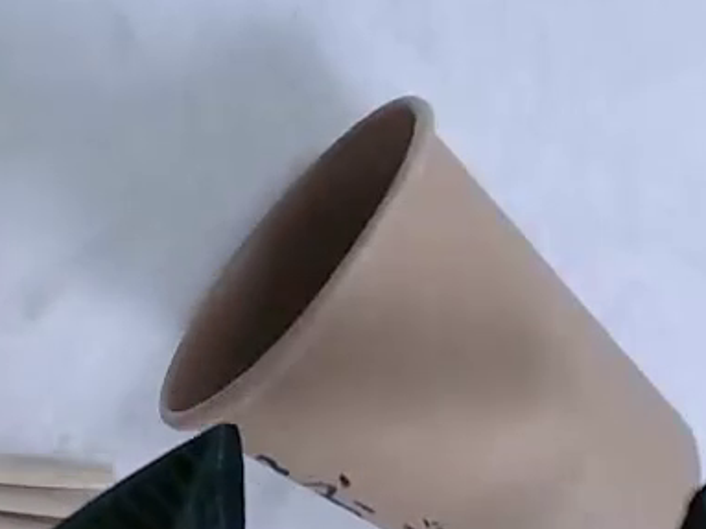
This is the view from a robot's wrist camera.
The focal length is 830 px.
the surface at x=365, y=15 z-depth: 19.2 cm
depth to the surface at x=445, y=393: 13.8 cm
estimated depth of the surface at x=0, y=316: 19.7 cm
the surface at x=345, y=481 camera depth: 14.6 cm
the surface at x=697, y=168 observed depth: 20.1 cm
